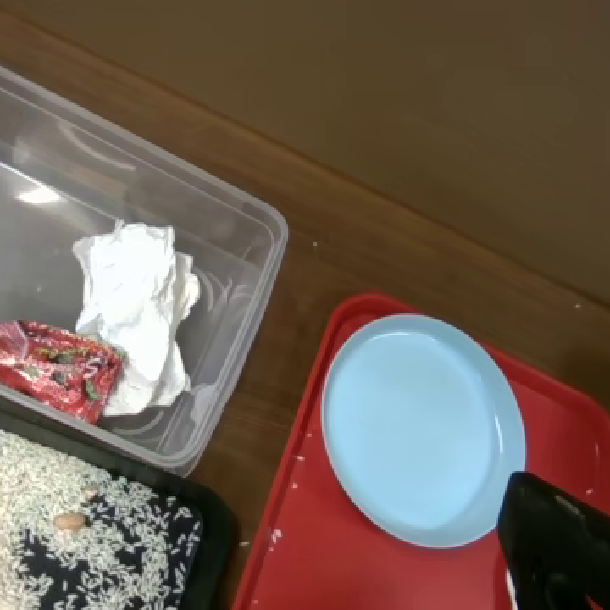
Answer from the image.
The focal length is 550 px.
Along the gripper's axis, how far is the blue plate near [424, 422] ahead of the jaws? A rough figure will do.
Roughly 302 millimetres ahead of the tips.
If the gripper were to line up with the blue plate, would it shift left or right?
Hmm, right.
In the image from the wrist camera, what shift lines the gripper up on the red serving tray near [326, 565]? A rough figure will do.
66 millimetres to the right and 277 millimetres down should do it.
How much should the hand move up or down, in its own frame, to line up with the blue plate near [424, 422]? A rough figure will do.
The TCP, moving up or down in the gripper frame to center on the blue plate near [424, 422], needs to go 219 millimetres down.
